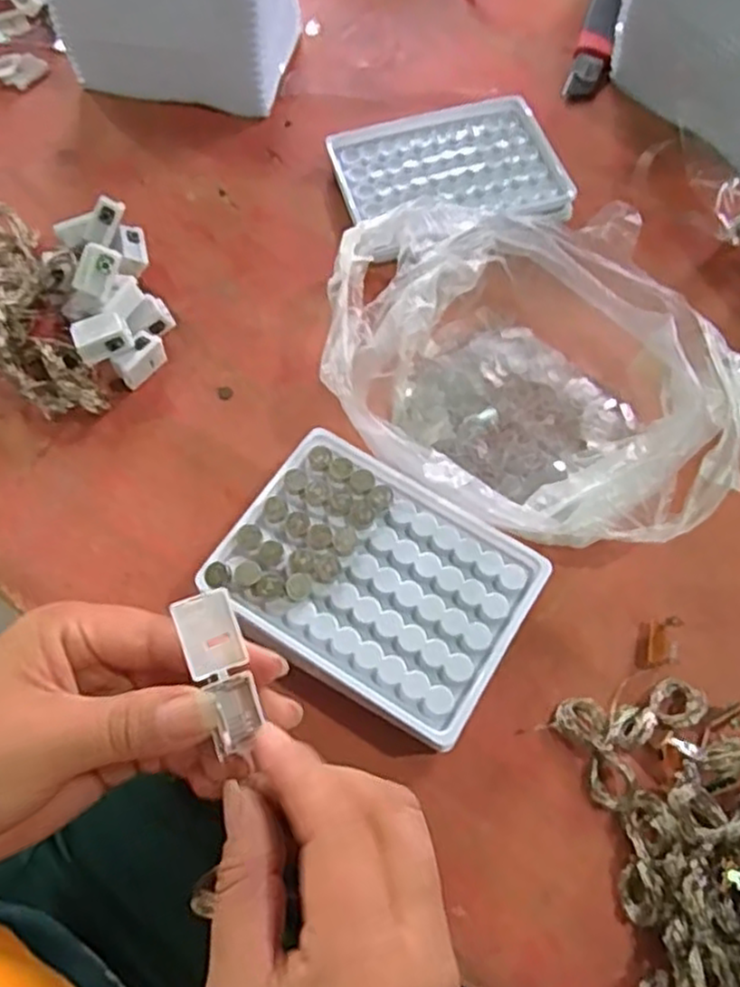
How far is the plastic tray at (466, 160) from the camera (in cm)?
44.3
